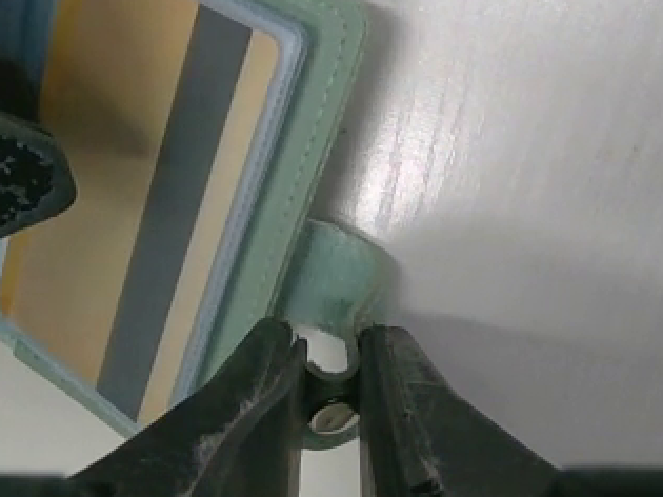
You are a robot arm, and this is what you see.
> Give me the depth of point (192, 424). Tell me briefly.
About 3.7 inches.
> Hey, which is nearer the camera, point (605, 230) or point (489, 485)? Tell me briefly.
Going with point (489, 485).
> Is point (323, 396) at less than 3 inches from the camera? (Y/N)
N
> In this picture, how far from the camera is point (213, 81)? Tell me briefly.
It's roughly 6.1 inches from the lens.
